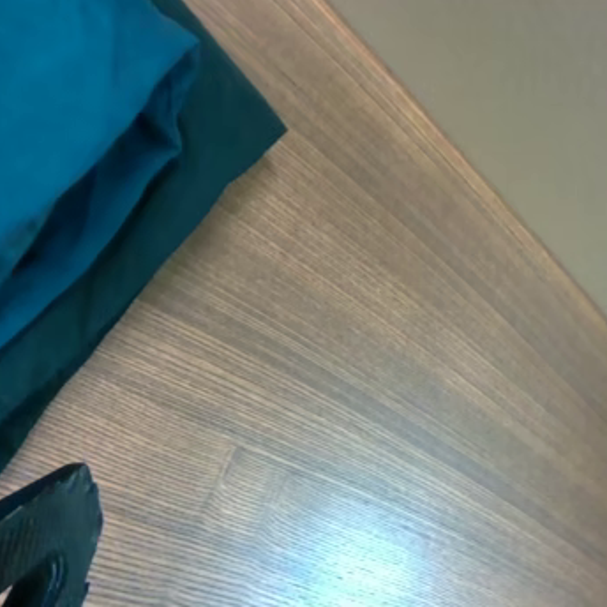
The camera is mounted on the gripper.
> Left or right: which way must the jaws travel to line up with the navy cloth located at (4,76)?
Left.
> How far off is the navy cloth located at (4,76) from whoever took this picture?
6.0 inches.
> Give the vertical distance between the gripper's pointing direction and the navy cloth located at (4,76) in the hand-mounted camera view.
Up 2.2 inches.
